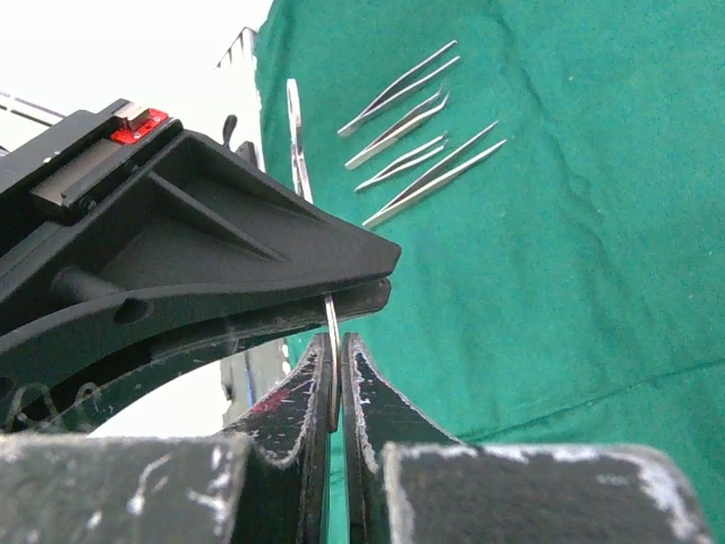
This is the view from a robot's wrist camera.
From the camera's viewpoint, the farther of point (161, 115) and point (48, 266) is point (161, 115).
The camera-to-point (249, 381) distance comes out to 48.5 centimetres.
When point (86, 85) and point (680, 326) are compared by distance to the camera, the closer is point (680, 326).
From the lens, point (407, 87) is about 41.2 centimetres away.
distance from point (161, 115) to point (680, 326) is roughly 24.3 centimetres
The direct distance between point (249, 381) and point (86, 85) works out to 55.0 centimetres.
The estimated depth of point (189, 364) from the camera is 15.0 centimetres.
